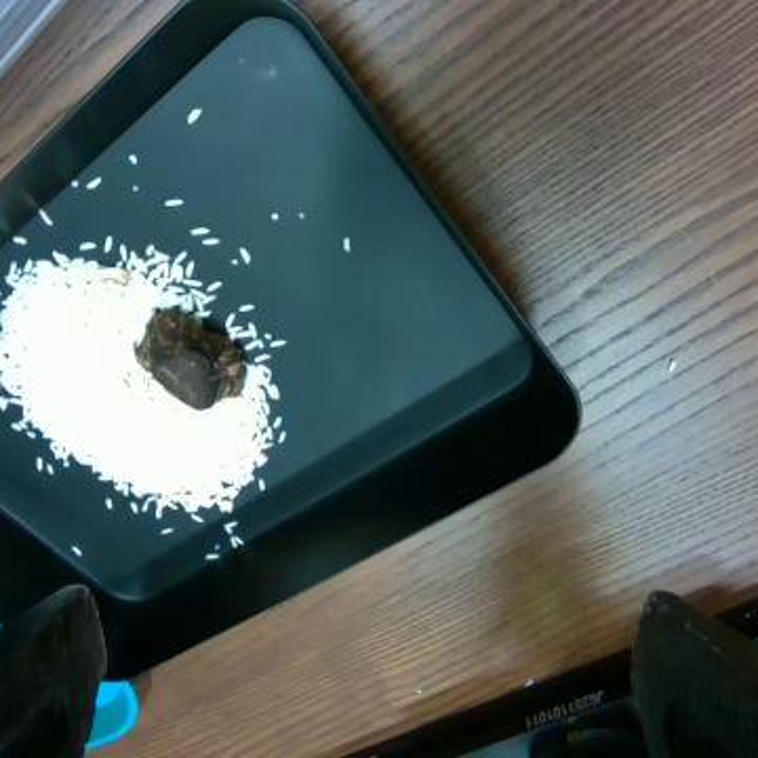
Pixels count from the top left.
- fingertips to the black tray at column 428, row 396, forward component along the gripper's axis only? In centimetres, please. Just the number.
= 18.3
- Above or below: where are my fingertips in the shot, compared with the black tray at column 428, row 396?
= below
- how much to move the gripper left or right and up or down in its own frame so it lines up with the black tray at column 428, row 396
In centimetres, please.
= right: 2.5, then down: 5.4
